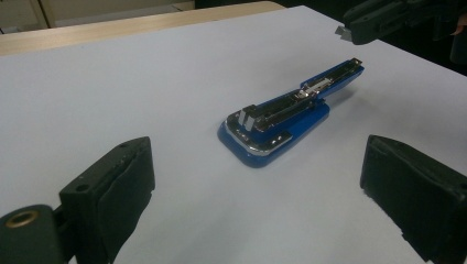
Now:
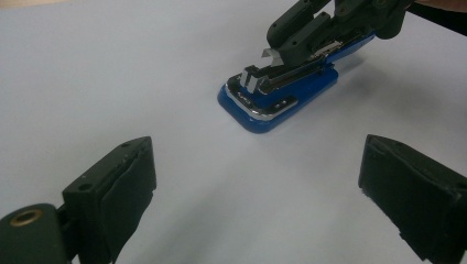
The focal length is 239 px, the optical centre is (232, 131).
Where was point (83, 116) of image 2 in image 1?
[92, 154]
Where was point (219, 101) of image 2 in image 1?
[219, 137]
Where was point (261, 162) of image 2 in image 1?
[259, 196]
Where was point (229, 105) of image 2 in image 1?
[228, 141]
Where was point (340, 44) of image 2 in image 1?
[330, 81]
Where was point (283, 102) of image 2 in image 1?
[279, 138]
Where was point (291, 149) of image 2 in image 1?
[287, 182]
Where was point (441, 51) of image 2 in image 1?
[425, 83]
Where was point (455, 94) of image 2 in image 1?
[440, 124]
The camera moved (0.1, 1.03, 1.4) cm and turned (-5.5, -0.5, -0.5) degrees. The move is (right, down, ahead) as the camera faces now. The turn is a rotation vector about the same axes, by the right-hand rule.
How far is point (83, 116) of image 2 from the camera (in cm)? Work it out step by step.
Same point in image 1: (92, 154)
Lens distortion: small
Without the rotation = (92, 154) rotated by (5.5, 0.5, 0.5) degrees = (95, 130)
Disparity in y = 130 - 116 = 14 px
Pixels from centre = 130 - 131 = -1 px
Depth = (focal length · move down - pixels from centre · move ahead) / disparity = (239 · 1.03 - (-1) · 1.4) / 14 = (246.17 - (-1.4)) / 14 = 247.57 / 14 = 17.7 cm
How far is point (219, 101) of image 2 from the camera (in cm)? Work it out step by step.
Same point in image 1: (219, 137)
Lens distortion: small
Without the rotation = (219, 137) rotated by (5.5, 0.5, 0.5) degrees = (221, 114)
Disparity in y = 114 - 101 = 13 px
Pixels from centre = 114 - 131 = -17 px
Depth = (focal length · move down - pixels from centre · move ahead) / disparity = (239 · 1.03 - (-17) · 1.4) / 13 = (246.17 - (-23.8)) / 13 = 269.97 / 13 = 20.8 cm
